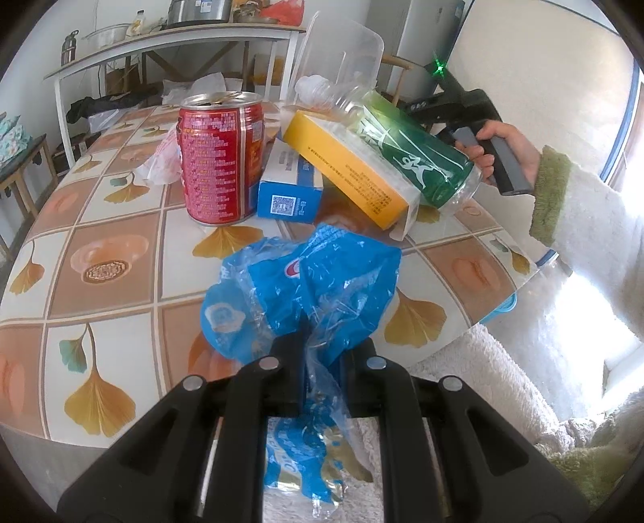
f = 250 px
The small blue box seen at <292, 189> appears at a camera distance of 17.4 cm.
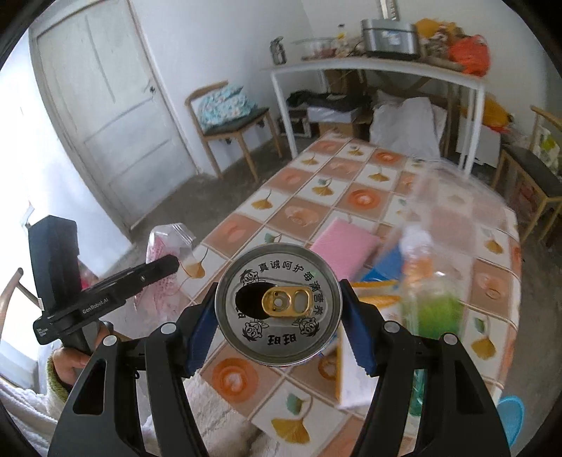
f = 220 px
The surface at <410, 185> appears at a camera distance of 42.6 cm.
